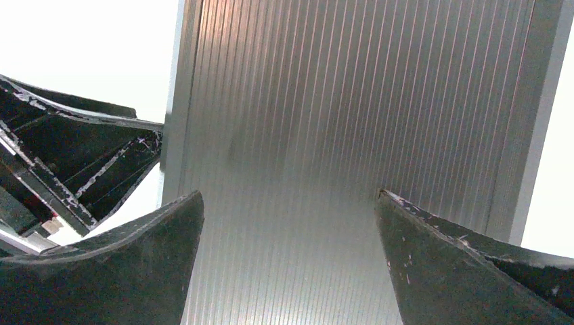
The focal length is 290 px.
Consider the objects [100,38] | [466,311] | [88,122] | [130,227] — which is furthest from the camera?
[100,38]

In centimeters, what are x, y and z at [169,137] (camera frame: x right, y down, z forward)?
(-7.2, -1.6, 17.4)

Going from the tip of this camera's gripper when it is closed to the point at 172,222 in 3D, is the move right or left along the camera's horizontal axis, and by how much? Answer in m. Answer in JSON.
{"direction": "left", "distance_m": 0.044}

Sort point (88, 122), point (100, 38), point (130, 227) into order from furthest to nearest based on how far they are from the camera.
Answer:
point (100, 38) → point (88, 122) → point (130, 227)

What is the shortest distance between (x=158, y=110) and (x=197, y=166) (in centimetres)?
14.7

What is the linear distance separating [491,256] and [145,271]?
0.095 m

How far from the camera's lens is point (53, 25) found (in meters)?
0.308

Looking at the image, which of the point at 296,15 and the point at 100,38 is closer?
the point at 296,15

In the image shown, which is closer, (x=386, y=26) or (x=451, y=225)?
(x=451, y=225)

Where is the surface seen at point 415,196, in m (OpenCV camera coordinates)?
(0.067, 0.017, 0.155)

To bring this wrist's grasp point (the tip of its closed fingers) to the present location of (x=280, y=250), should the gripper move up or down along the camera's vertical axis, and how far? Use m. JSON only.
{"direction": "down", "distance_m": 0.033}

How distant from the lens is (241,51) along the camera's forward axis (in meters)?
0.161

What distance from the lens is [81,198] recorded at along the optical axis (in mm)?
150

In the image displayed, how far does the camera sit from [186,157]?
0.568ft

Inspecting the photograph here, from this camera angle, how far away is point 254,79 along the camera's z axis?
16.1 cm

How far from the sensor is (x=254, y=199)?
16.7 centimetres

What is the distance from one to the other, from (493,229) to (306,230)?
0.101 meters

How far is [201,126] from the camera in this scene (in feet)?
0.556

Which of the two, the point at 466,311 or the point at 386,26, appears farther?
the point at 386,26

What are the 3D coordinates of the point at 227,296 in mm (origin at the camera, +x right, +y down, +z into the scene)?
(-37, 80, 174)

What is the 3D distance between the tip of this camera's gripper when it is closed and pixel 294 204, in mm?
15

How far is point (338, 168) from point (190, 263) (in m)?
0.087

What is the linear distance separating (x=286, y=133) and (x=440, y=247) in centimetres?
9.7

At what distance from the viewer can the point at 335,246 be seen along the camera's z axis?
0.533 feet

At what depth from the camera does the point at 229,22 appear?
16.1 cm

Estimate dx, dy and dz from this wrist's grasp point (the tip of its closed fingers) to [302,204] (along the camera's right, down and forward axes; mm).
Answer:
(8, 6, 13)

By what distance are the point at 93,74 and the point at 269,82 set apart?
24.5 cm
